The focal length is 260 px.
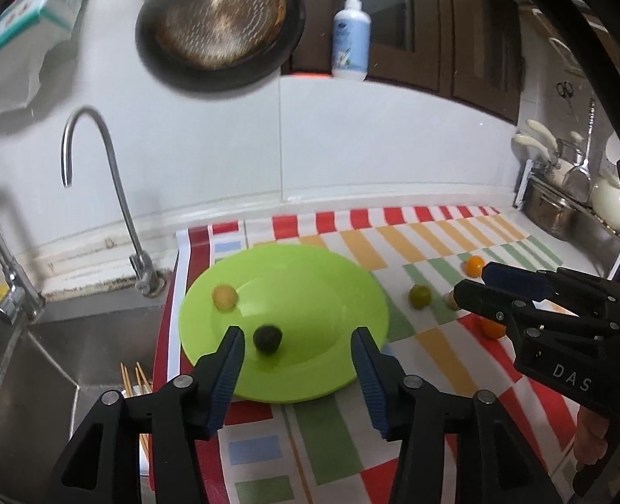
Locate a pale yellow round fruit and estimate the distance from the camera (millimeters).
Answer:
(224, 297), 265 millimeters

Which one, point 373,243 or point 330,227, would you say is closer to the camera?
point 373,243

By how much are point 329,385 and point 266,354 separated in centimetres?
6.9

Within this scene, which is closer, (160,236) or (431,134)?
(160,236)

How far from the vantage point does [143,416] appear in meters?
0.057

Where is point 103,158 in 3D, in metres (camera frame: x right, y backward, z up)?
(-0.305, -0.277, 0.147)

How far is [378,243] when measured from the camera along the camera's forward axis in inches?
15.85

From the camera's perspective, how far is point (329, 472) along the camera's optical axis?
0.458 ft

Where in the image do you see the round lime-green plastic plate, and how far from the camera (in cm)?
[321,284], 31.0 cm

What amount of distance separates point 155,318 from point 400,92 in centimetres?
51.7

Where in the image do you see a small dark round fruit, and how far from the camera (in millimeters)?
[267, 338], 222 millimeters

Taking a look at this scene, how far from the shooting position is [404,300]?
298 millimetres

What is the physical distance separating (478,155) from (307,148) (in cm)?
43.3

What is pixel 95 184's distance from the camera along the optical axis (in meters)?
0.292

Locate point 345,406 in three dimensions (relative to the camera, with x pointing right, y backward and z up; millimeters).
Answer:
(31, -188, -129)

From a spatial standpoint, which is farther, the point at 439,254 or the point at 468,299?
the point at 439,254

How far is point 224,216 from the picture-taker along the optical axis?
386mm

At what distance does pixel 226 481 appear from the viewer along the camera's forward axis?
0.417ft

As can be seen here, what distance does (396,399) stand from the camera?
0.236 feet

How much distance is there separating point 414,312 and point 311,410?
0.544 feet
